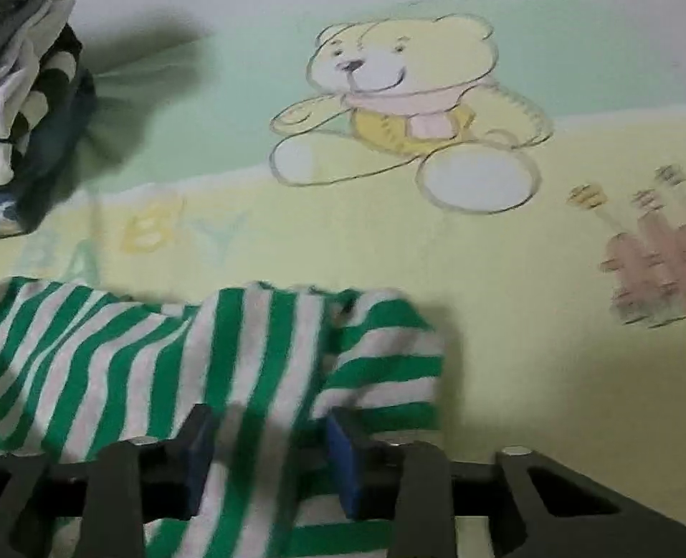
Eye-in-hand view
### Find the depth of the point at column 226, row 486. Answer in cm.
12.9 centimetres

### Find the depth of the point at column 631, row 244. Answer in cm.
23.0 centimetres

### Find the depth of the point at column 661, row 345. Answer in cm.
19.3 centimetres

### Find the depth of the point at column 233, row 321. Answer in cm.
18.1 centimetres

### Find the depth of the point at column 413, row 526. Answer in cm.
6.7 centimetres

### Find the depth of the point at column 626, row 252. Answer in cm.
22.8 centimetres

